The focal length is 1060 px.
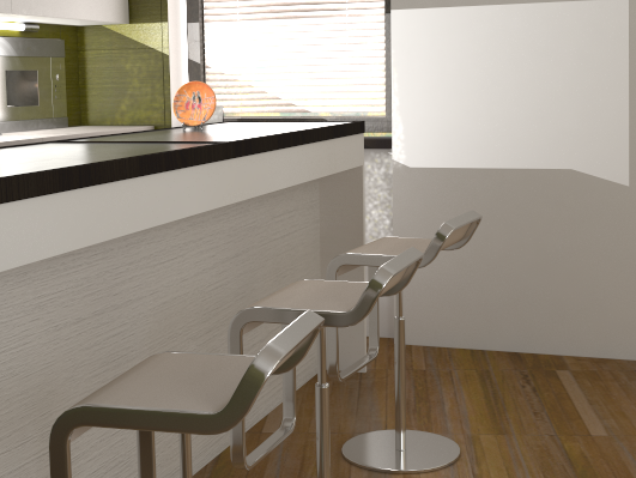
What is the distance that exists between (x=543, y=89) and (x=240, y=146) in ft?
6.71

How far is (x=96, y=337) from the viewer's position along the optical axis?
2979 millimetres

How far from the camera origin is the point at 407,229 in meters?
5.21

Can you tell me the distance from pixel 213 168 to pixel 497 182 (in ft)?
7.15

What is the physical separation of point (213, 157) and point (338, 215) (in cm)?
163

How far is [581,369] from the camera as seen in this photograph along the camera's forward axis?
4.82 metres

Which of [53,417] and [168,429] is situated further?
[53,417]

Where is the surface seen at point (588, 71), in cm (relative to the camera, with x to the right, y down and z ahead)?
(123, -76, 483)

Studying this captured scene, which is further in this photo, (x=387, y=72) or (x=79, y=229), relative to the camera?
(x=387, y=72)

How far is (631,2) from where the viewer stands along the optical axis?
4.72 m

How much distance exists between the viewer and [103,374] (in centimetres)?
302

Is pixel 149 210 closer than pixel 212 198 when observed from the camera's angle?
Yes

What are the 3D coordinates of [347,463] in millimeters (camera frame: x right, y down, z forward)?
(103, 774, 3710)

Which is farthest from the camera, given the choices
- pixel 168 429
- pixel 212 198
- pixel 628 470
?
pixel 628 470

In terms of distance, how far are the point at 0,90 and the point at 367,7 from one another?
1879mm

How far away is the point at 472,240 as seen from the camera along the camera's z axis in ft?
16.8

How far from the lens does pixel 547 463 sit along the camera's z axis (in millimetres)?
3683

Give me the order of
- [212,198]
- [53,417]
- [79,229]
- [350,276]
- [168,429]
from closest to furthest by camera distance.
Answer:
[168,429]
[79,229]
[53,417]
[212,198]
[350,276]

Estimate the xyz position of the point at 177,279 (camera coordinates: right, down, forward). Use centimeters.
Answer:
(-46, 13, 345)

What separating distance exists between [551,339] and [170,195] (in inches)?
106

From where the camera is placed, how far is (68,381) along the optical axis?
285 cm

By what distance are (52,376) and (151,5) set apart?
3254mm

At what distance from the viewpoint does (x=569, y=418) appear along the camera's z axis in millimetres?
4144
